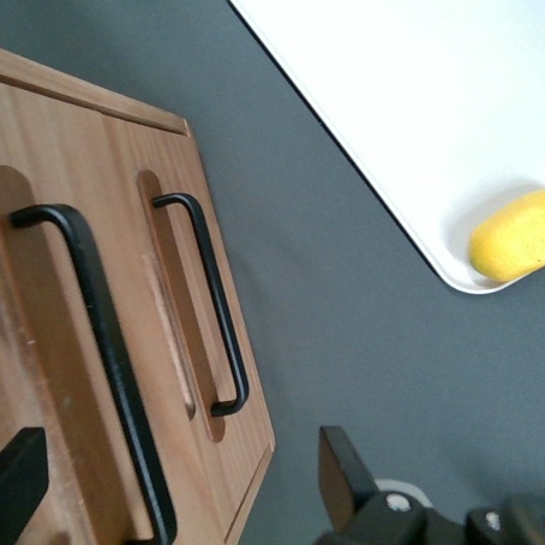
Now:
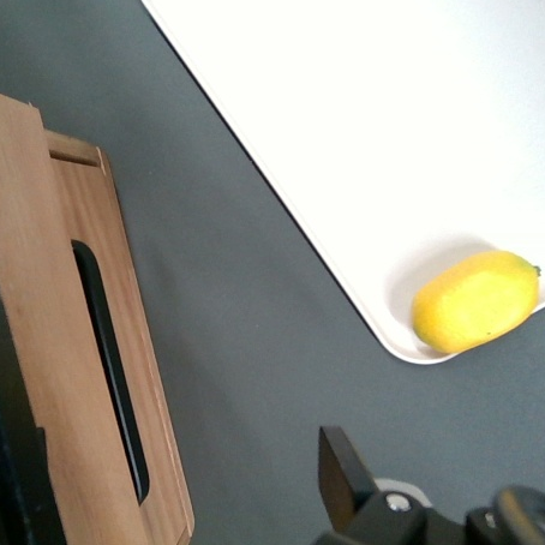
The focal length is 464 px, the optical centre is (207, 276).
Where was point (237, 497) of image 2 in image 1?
[311, 418]
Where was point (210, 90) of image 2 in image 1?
[282, 62]
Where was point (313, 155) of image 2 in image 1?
[376, 114]
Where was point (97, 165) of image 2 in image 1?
[185, 134]
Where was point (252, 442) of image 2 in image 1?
[325, 370]
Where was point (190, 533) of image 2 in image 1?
[272, 448]
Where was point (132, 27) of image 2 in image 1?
[211, 10]
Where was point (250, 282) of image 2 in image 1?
[320, 230]
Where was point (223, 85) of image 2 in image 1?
[294, 56]
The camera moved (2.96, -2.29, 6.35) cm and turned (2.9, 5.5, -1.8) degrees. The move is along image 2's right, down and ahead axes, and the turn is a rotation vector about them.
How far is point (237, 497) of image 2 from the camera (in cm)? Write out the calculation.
Same point in image 1: (311, 418)
Lens distortion: small
With the camera's turn undone = (311, 418) rotated by (-2.9, -5.5, 1.8) degrees = (262, 444)
Shift in y = 444 - 497 = -53 px
Pixels from centre = 444 - 276 = 168 px
Depth = (focal length * move down - pixels from centre * move ahead) / shift = (464 * (-2.29) - 168 * 6.35) / (-53) = (-1062.56 - 1066.8) / (-53) = -2129.36 / (-53) = 40.2 cm
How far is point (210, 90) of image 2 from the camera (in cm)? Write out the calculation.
Same point in image 1: (282, 62)
Lens distortion: small
With the camera's turn undone = (282, 62) rotated by (-2.9, -5.5, 1.8) degrees = (242, 94)
Shift in x = 242 - 210 = 32 px
Pixels from centre = 242 - 207 = 35 px
Depth = (focal length * move right - pixels from centre * move ahead) / shift = (464 * 2.96 - 35 * 6.35) / 32 = (1373.44 - 222.25) / 32 = 1151.19 / 32 = 36.0 cm
